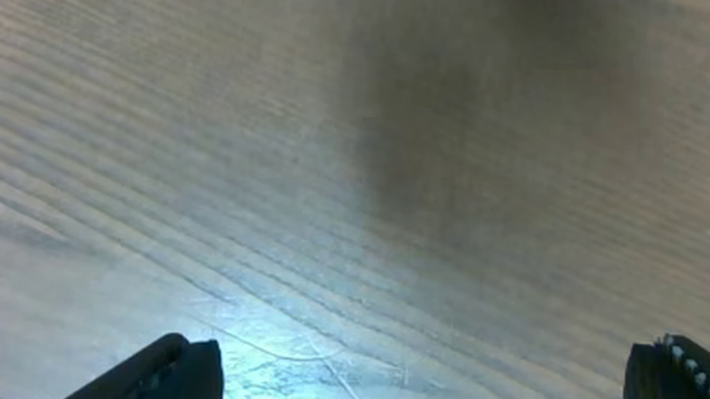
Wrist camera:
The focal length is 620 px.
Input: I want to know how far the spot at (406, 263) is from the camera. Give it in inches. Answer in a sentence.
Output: The estimated depth of the spot at (406, 263) from the camera is 10.0 in.
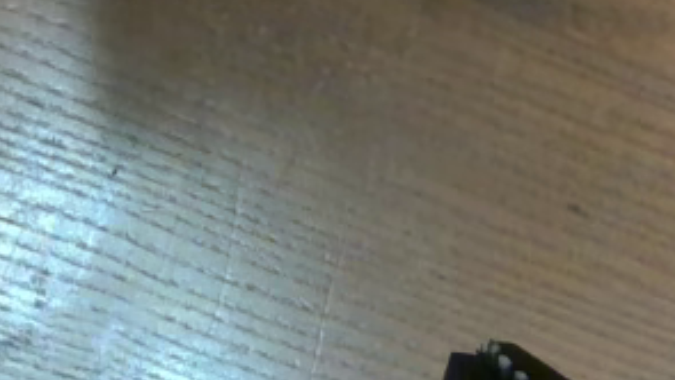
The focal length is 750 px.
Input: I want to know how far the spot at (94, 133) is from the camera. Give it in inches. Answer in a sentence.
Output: The estimated depth of the spot at (94, 133) from the camera is 6.0 in.
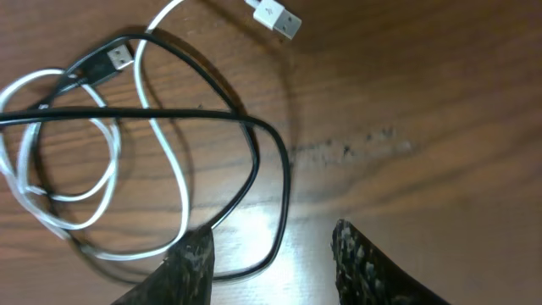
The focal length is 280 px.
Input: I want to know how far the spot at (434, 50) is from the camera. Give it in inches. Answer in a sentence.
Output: The estimated depth of the spot at (434, 50) from the camera is 6.1 in.
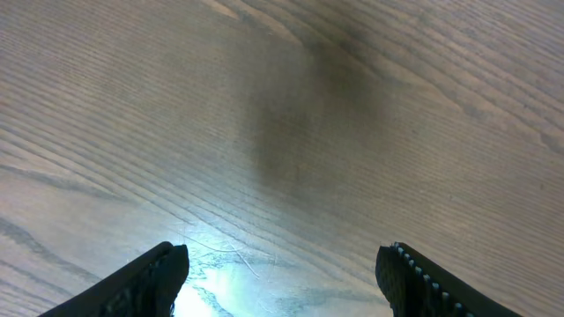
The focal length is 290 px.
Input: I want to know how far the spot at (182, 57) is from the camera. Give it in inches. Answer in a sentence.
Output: The estimated depth of the spot at (182, 57) from the camera is 9.8 in.
